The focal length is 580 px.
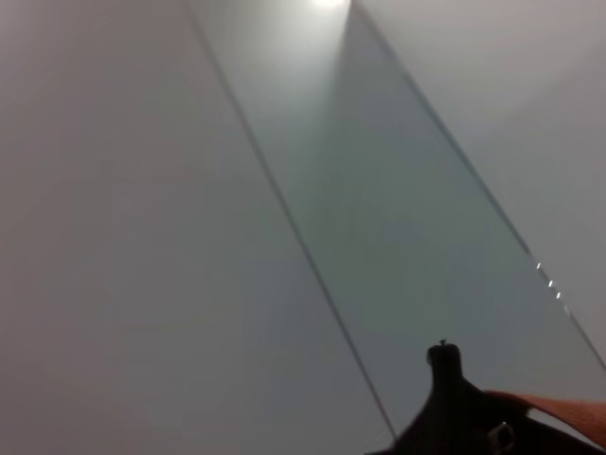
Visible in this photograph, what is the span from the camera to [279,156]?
729 mm

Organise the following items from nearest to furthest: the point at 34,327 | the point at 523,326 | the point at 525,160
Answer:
the point at 34,327 < the point at 523,326 < the point at 525,160

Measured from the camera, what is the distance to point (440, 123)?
0.921 metres

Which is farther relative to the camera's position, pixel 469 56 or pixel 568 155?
pixel 469 56

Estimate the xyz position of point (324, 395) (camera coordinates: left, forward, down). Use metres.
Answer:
(-0.029, 0.598, 0.171)

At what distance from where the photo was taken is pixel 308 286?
65.9 centimetres

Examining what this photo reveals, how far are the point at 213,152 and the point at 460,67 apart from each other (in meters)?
0.440

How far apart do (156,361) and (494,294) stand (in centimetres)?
43.3

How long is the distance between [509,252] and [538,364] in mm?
162

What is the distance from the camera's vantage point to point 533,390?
2.267 feet

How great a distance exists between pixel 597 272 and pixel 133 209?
0.599 m

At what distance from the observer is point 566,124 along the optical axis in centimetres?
79.8

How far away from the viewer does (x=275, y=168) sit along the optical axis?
723mm

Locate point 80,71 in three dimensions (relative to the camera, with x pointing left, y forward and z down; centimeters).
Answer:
(26.5, 71.6, -19.5)

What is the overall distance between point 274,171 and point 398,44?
0.422 metres

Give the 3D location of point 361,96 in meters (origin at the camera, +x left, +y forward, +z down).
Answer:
(-0.097, 0.868, -0.201)

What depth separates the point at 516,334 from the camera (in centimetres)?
72.7

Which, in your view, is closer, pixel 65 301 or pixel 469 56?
pixel 65 301

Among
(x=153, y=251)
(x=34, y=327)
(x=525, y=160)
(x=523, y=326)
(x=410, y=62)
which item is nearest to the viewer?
(x=34, y=327)

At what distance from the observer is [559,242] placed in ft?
2.641

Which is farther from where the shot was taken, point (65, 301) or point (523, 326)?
point (523, 326)

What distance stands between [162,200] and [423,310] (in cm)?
33.5

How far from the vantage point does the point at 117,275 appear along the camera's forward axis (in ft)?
1.995
